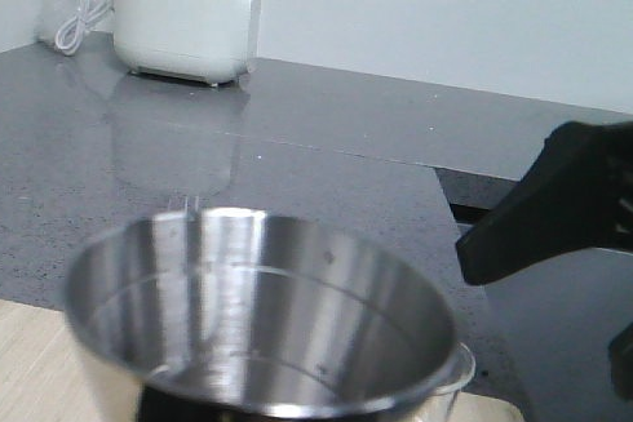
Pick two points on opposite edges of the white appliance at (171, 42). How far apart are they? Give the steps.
Actual size ≈ 21.1 cm
Opposite edges: (114, 42), (256, 42)
Size in pixels = 256 - 114 = 142 px
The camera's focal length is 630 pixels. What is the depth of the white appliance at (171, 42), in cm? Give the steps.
Depth = focal length · actual size / size in pixels = 630 · 21.1 / 142 = 93.6 cm
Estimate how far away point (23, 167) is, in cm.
56.3
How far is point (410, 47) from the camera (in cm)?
119.1
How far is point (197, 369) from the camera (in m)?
0.113
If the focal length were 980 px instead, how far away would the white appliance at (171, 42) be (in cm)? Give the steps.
Depth = focal length · actual size / size in pixels = 980 · 21.1 / 142 = 145.6 cm
